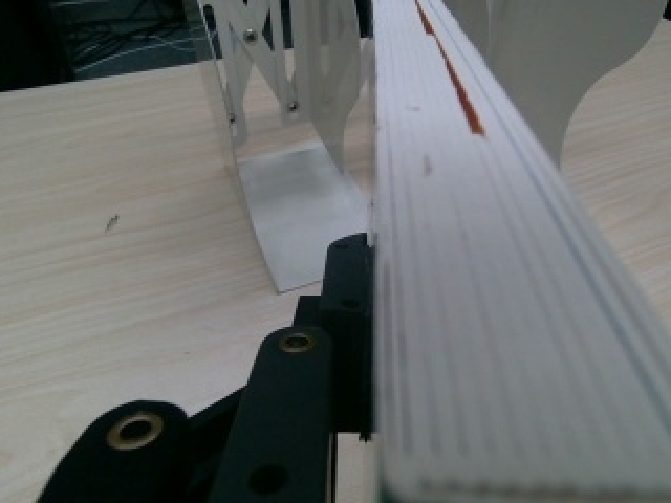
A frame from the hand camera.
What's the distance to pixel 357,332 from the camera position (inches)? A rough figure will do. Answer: 4
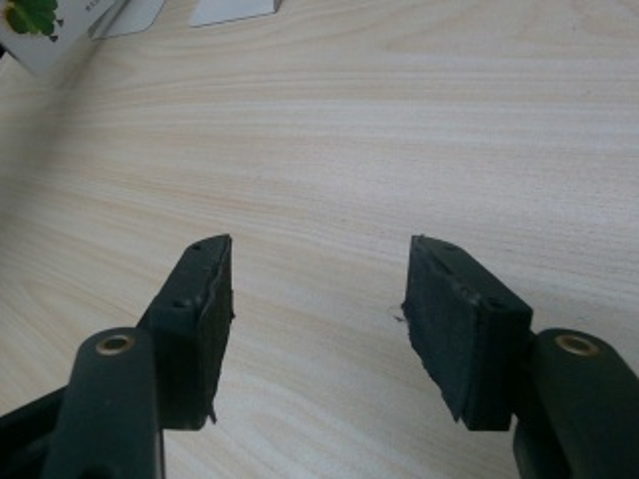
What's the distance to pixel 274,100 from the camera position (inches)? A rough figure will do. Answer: 9
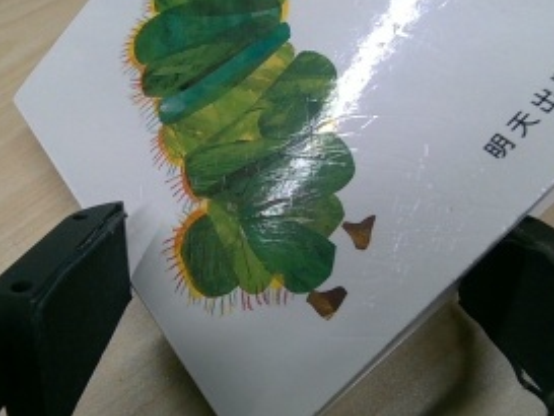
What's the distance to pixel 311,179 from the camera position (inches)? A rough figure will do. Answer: 3
